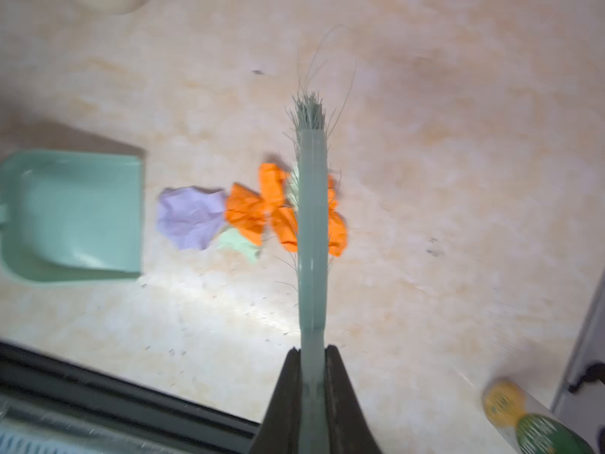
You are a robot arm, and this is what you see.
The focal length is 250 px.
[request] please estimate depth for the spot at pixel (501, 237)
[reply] The depth is 35.3 cm.
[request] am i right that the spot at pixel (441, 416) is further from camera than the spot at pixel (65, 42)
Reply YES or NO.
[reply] YES
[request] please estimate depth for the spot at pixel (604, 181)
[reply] That's 35.2 cm.
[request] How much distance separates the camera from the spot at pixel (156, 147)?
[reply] Close to 32.2 cm.
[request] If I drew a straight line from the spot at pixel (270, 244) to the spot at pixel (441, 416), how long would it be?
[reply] Straight line: 34.4 cm.
